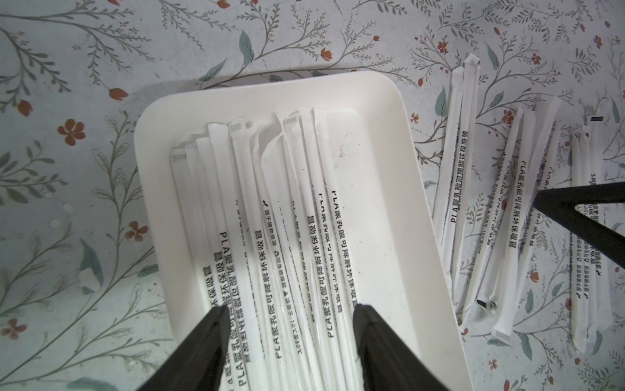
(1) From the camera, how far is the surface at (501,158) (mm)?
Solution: 242 mm
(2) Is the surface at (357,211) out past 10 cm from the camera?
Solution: yep
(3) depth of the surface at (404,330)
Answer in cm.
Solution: 19.0 cm
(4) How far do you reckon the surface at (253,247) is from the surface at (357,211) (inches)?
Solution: 3.5 in
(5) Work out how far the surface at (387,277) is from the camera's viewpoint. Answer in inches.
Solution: 7.5 in
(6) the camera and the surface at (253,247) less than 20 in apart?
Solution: yep
